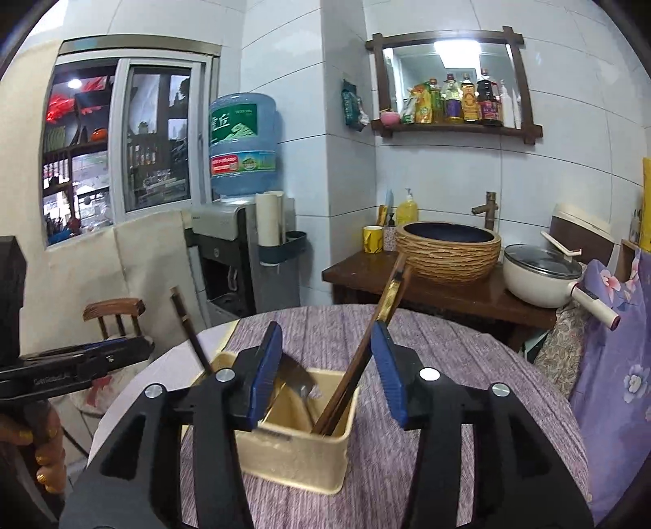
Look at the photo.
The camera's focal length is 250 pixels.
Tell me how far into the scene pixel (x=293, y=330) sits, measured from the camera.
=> ~20.9 inches.
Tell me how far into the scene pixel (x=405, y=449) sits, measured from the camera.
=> ~9.7 inches.
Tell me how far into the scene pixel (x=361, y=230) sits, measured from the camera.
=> ~43.0 inches.
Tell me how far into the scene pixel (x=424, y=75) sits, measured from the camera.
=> ~32.8 inches.
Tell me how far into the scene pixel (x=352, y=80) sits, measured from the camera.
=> ~33.5 inches.
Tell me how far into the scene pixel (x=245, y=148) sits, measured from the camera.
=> ~29.7 inches.
